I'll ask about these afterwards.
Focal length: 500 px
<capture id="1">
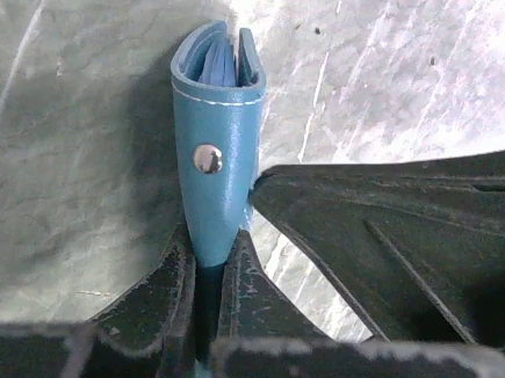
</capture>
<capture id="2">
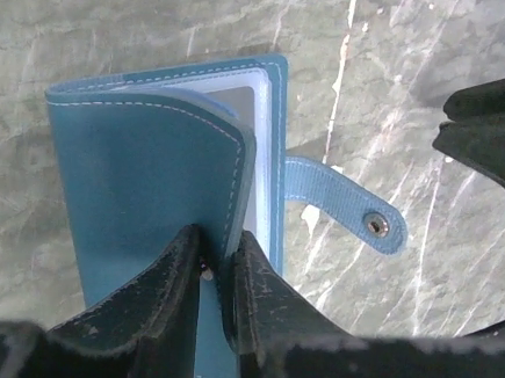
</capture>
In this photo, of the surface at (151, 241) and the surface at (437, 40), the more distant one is the surface at (437, 40).
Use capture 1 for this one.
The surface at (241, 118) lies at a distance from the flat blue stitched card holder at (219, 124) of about 4 millimetres.
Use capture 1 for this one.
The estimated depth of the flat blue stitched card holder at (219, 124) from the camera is 101 millimetres.
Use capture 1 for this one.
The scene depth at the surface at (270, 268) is 251 millimetres.
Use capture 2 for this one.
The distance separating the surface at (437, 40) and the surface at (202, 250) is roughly 154 millimetres.
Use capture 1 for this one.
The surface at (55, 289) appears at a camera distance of 154 millimetres.
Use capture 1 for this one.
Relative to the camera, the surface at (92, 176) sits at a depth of 149 millimetres.
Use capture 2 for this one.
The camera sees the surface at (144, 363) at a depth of 61 millimetres.
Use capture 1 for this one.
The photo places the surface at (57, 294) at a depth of 156 millimetres.
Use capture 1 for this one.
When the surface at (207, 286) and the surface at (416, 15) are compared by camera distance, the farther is the surface at (416, 15).
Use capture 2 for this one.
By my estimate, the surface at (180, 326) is 93 millimetres from the camera.
